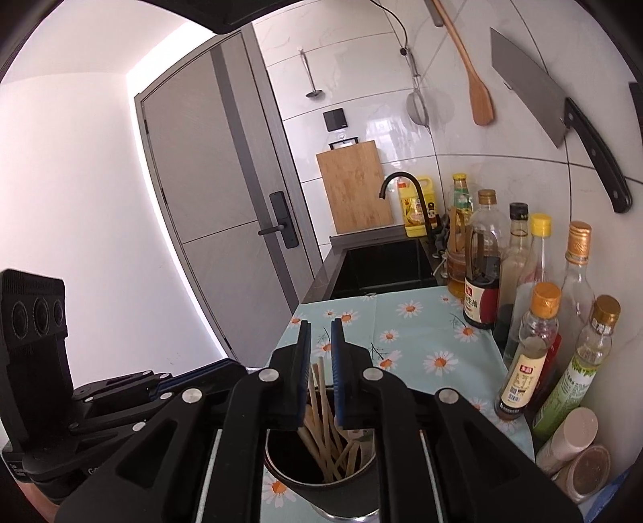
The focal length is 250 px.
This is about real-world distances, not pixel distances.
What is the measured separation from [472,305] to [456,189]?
301mm

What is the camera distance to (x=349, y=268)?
984 millimetres

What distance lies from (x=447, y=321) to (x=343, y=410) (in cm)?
47.2

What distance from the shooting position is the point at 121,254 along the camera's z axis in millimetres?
1046

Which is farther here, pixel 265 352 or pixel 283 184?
pixel 265 352

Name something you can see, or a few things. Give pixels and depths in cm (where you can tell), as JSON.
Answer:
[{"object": "black sink", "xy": [385, 269], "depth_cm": 101.6}, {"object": "dark metal cup", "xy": [321, 486]}]

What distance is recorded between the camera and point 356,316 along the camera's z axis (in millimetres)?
576

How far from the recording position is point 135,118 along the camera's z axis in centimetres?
104.2

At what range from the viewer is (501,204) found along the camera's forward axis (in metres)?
0.38

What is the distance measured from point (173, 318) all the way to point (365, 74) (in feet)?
5.49

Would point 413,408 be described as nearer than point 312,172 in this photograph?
Yes

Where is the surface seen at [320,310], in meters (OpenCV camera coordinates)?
(0.003, 0.114, 0.644)

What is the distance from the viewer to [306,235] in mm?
1156

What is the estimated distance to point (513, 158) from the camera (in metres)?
0.29

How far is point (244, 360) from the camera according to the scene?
1682mm

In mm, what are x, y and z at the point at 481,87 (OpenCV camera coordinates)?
(295, -326, 283)

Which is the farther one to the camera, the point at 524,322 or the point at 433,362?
the point at 433,362

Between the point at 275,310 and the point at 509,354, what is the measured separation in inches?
49.21
